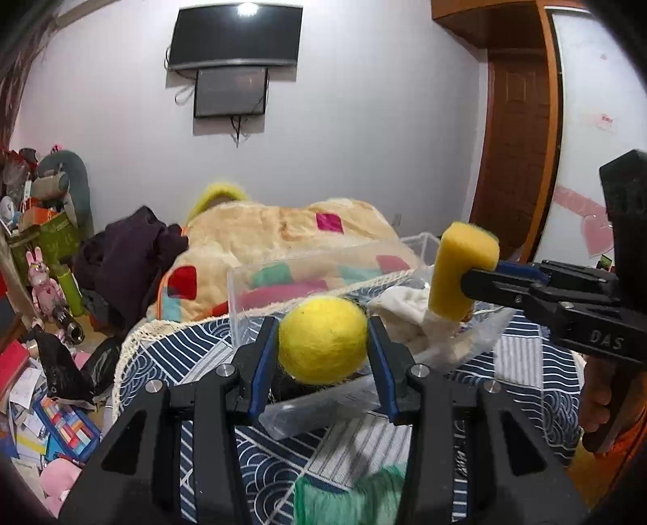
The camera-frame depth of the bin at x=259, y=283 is 25.9cm.
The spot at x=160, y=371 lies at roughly 20.4cm from the camera.
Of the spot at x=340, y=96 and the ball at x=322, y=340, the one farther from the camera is the spot at x=340, y=96.
